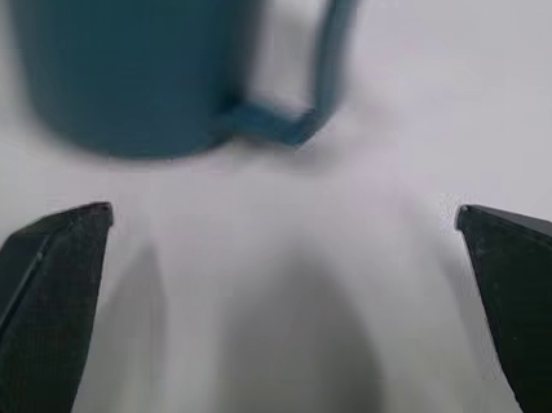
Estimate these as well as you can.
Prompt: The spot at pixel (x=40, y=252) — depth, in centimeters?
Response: 6.9 cm

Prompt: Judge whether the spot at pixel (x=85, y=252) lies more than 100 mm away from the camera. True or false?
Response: false

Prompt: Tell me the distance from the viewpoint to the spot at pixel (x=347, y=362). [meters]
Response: 0.111 m

